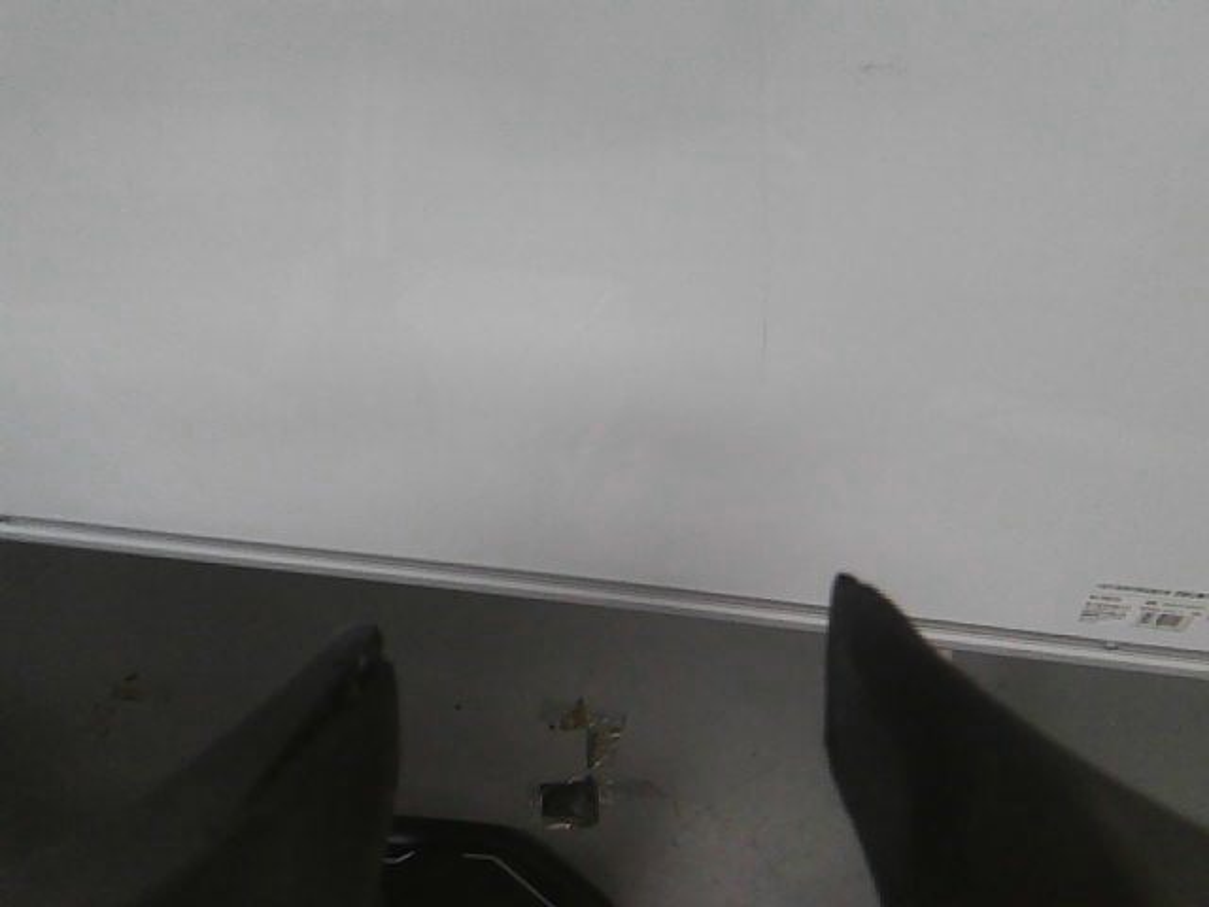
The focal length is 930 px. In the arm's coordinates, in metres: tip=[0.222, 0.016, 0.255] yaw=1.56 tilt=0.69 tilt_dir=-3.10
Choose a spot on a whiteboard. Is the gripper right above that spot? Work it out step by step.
Whiteboard: pixel (741, 297)
Spot straight below the gripper: (662, 744)
Offset right in the image ≈ 0.037 m
Offset up in the image ≈ 0.139 m
Image right, in the arm's axes = (cos(yaw), sin(yaw)) = (cos(1.56), sin(1.56)) = (0.011, 1.000)
Image up, in the arm's axes = (-sin(yaw), cos(yaw)) = (-1.000, 0.011)
Move = offset right × image right + offset up × image up = 0.037 × (0.011, 1.000) + 0.139 × (-1.000, 0.011) = (-0.139, 0.039) m
Target = tip + move = (0.222, 0.016) + (-0.139, 0.039) = (0.083, 0.055) m
Length of the move = √((-0.139)² + 0.039²) = 0.144 m
Lined up (within 0.02 m)? 0.144 ≥ 0.02, so no
